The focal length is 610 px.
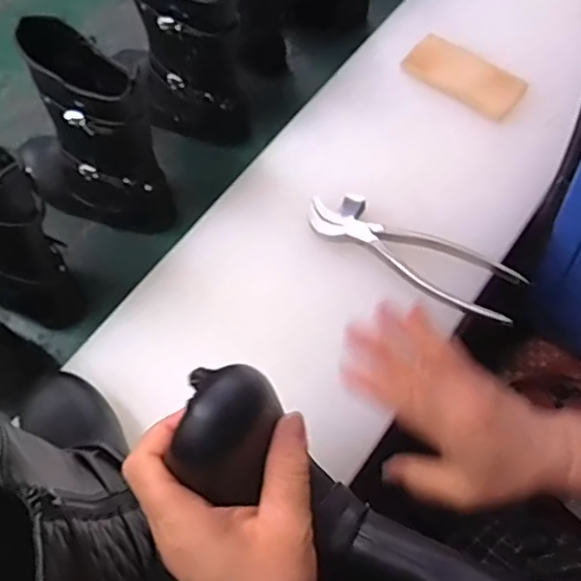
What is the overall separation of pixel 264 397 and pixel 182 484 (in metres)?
0.058

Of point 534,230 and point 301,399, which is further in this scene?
point 534,230

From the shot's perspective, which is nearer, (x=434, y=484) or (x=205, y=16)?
(x=434, y=484)

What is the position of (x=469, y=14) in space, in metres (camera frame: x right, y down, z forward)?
(0.234, -0.361, 0.797)

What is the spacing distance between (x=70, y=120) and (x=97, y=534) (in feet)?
1.050

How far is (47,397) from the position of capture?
0.442 metres

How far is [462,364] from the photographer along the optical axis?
1.365 ft

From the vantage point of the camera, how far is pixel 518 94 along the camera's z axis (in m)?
0.585

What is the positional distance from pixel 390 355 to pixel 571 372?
1.313 ft

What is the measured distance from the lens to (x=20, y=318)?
583 millimetres

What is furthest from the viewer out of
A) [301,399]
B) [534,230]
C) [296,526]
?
[534,230]

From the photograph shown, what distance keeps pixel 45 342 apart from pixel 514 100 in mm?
497

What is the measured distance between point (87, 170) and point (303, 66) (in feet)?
1.027

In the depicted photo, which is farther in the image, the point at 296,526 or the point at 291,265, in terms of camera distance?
the point at 291,265

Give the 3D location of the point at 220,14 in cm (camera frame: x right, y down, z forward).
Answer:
(-5.9, -23.4, 51.8)

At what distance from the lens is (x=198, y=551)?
0.273m

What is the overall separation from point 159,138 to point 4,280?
253 mm

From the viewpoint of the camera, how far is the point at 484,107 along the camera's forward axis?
0.588 m

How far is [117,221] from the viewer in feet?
2.027

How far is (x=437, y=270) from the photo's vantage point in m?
0.499

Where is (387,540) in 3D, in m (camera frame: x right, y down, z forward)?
(0.050, 0.129, 0.314)

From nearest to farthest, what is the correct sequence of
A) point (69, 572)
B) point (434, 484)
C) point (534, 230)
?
point (69, 572), point (434, 484), point (534, 230)

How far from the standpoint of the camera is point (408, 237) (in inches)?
20.32
